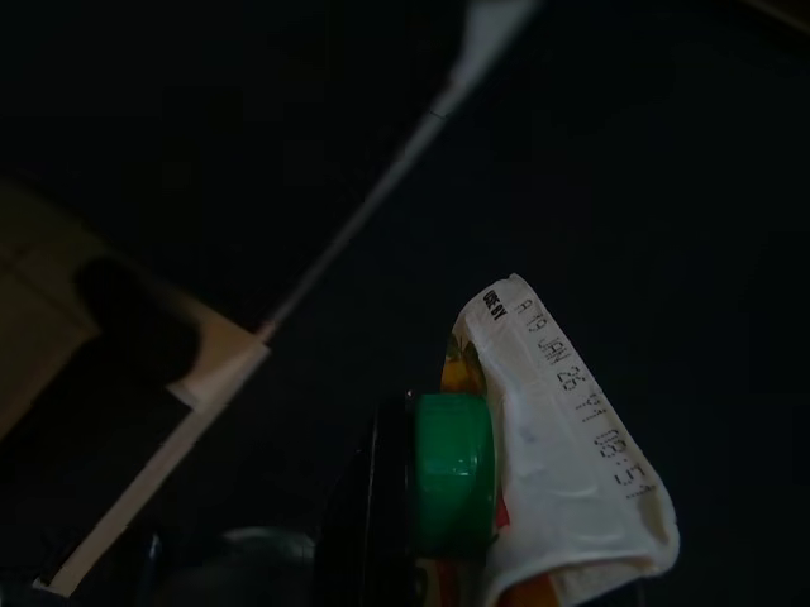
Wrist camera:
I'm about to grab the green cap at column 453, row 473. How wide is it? 1.3 centimeters.
